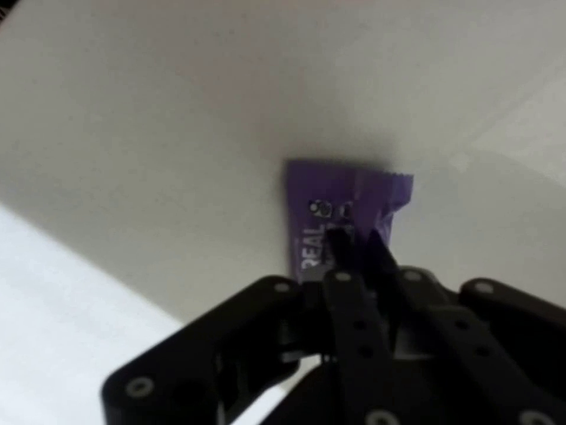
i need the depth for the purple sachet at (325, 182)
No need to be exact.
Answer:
roughly 17 centimeters
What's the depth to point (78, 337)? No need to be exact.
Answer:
roughly 20 centimeters
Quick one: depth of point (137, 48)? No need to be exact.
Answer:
roughly 15 centimeters
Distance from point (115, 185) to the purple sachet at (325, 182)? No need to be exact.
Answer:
roughly 8 centimeters
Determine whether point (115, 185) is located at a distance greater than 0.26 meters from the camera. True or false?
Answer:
false
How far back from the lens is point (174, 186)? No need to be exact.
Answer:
roughly 17 centimeters
